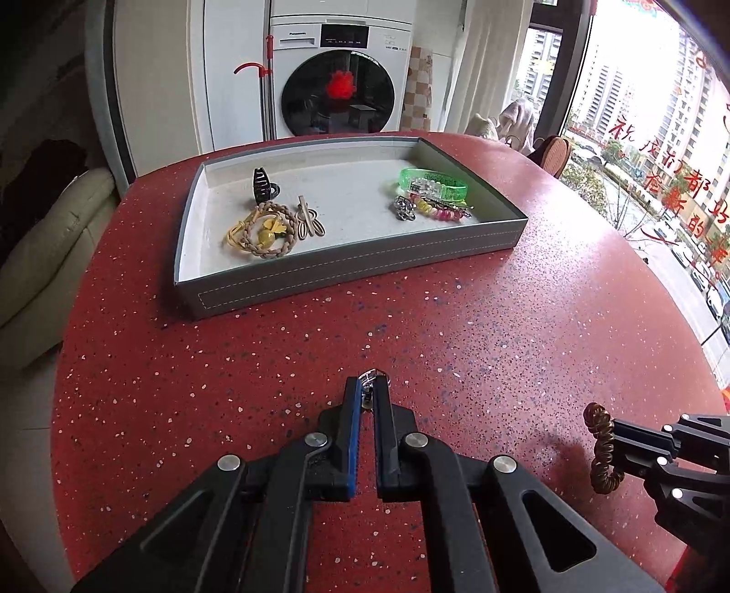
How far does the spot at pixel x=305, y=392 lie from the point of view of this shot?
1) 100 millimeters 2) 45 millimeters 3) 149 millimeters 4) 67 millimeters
3) 149 millimeters
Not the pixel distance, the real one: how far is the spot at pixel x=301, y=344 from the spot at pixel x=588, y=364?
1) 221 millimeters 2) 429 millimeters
1) 221 millimeters
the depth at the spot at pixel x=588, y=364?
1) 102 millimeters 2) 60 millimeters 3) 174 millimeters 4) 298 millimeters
3) 174 millimeters
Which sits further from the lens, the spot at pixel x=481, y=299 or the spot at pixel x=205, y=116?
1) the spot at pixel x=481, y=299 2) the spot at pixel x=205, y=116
2) the spot at pixel x=205, y=116
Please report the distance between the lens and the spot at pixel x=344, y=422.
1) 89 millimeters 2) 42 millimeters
1) 89 millimeters
